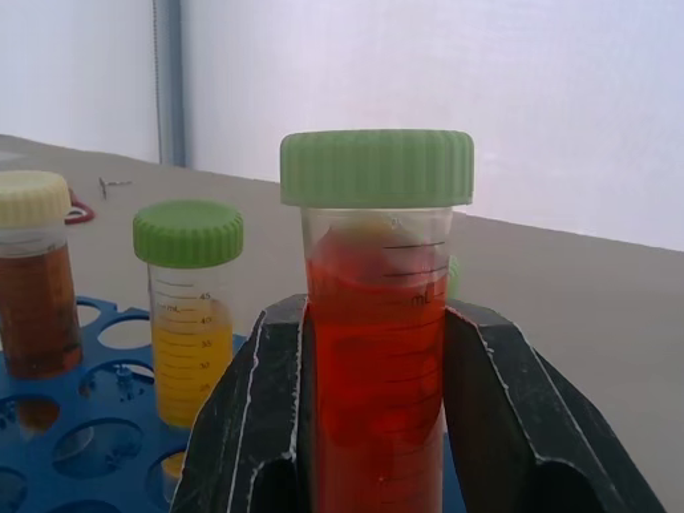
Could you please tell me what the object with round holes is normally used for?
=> It is normally used to hold tubes upright.
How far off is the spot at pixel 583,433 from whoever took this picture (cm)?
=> 6.2 cm
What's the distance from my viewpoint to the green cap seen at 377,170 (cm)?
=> 7.7 cm
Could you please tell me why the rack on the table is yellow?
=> The rack is actually blue, not yellow.
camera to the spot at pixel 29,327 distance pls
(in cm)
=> 17.2 cm
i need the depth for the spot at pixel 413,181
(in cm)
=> 7.7 cm
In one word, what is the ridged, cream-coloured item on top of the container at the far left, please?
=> Cap
